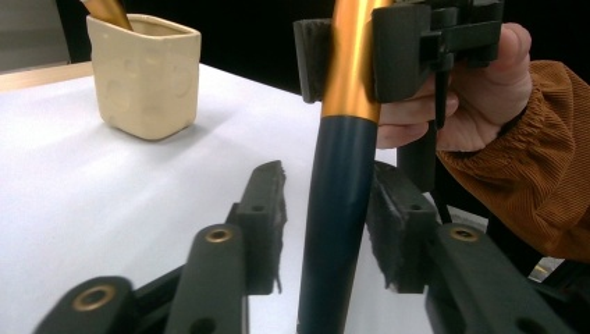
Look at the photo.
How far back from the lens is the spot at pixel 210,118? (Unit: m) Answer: 0.397
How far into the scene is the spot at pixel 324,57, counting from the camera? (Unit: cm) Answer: 9.3
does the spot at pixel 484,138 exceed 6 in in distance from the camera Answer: Yes
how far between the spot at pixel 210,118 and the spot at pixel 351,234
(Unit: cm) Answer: 33.9
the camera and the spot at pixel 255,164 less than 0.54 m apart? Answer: Yes
